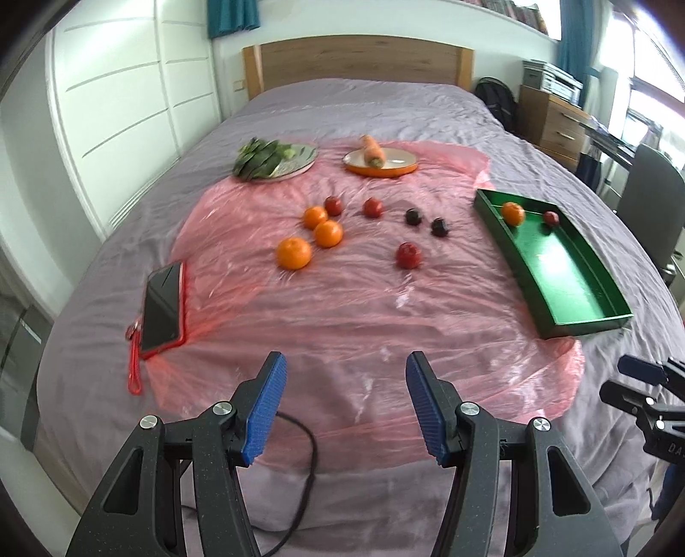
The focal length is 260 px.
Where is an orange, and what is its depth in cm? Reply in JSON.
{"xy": [293, 252], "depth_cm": 32.8}
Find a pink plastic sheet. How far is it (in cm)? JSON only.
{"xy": [346, 320], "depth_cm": 27.6}
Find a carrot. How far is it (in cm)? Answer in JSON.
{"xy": [374, 155], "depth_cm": 50.2}
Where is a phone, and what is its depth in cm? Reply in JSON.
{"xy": [162, 329], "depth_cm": 28.1}
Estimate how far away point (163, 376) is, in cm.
23.4
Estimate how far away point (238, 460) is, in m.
0.061
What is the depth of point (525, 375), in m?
0.216
